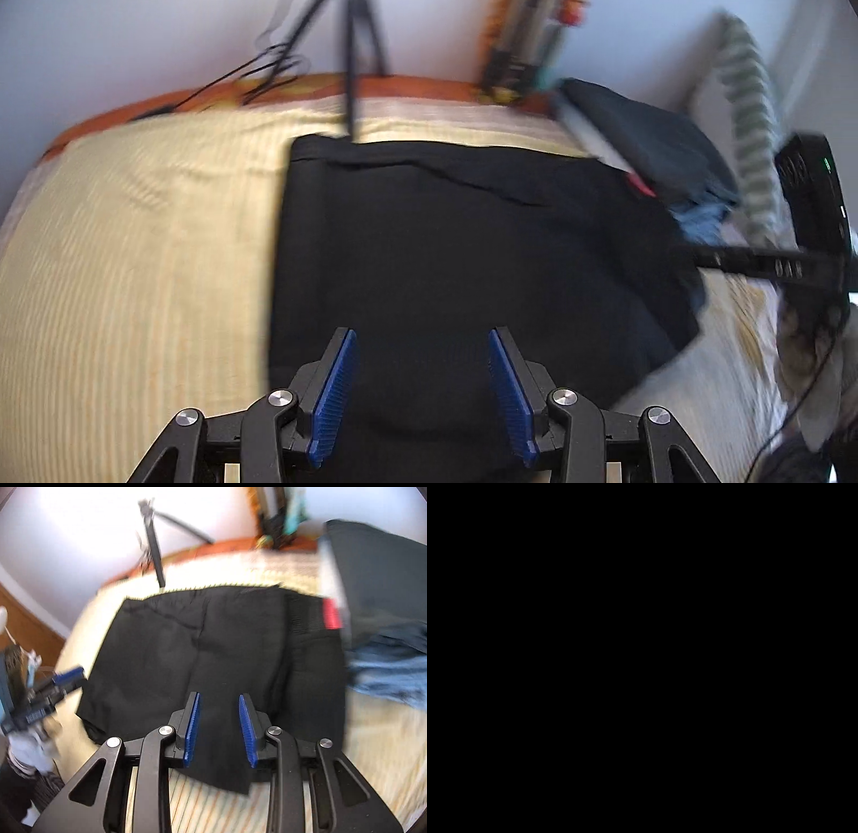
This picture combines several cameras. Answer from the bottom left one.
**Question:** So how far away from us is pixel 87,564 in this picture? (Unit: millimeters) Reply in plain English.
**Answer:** The range from the camera to pixel 87,564 is 423 millimeters.

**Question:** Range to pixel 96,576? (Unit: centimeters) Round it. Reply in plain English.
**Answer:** Pixel 96,576 is at a depth of 48 centimeters.

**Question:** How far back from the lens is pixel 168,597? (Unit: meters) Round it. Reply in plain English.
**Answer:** In this image, the depth of pixel 168,597 is roughly 0.25 meters.

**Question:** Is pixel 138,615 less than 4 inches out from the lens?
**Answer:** no

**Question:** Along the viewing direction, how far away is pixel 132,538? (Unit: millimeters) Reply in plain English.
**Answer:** Pixel 132,538 sits 320 millimeters from the camera.

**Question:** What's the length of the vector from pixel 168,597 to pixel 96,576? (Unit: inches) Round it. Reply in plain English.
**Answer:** Pixel 168,597 and pixel 96,576 sit about 19 inches from each other.

